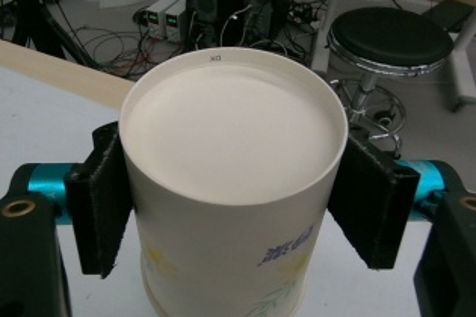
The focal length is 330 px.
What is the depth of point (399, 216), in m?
0.08
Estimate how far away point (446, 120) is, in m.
1.33
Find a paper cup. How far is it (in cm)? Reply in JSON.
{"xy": [233, 123], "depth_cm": 9.2}
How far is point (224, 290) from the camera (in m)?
0.09
